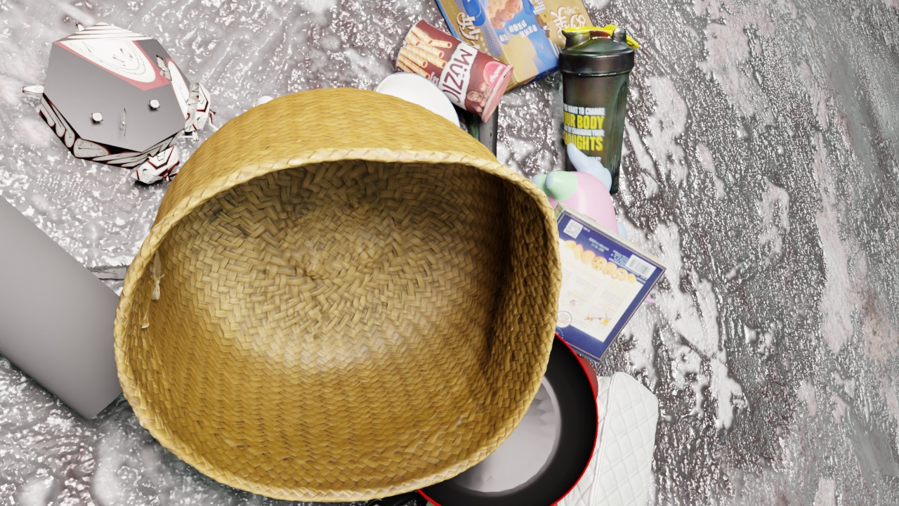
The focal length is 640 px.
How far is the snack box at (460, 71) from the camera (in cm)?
74.9
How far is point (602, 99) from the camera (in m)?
0.81
